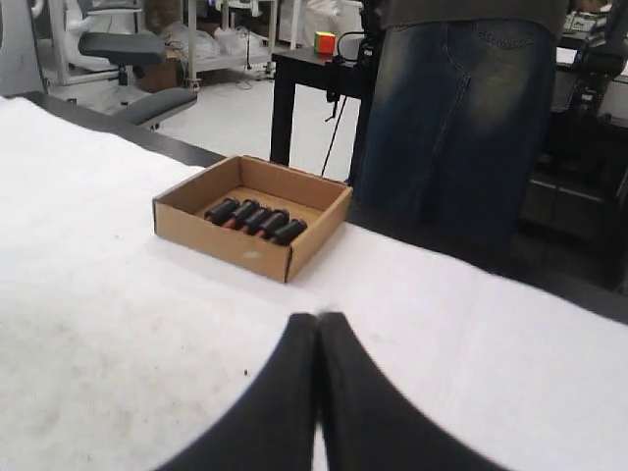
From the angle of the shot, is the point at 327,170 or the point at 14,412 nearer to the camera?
the point at 14,412

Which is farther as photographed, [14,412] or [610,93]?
[610,93]

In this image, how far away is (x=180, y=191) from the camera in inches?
19.73

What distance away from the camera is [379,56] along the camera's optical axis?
50.42 inches

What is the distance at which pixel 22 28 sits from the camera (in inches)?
34.27

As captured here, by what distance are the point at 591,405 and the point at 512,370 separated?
57 millimetres

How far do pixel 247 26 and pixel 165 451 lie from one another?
4313 mm

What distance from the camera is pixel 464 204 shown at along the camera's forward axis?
1.069 m

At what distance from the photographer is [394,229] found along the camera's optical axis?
1.830 feet

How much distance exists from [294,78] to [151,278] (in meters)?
1.090

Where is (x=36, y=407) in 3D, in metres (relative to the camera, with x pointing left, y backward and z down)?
(0.171, -0.298, 0.120)

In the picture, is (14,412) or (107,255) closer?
(14,412)

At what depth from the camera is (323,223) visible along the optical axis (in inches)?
18.99

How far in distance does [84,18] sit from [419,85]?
222.9cm

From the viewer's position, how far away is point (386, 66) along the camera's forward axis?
1034 mm

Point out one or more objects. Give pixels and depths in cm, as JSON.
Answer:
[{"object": "cardboard box", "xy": [231, 240], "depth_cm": 44.9}]

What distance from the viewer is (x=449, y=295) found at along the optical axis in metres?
0.455

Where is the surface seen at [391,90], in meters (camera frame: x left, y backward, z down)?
(-0.161, -1.027, -0.261)
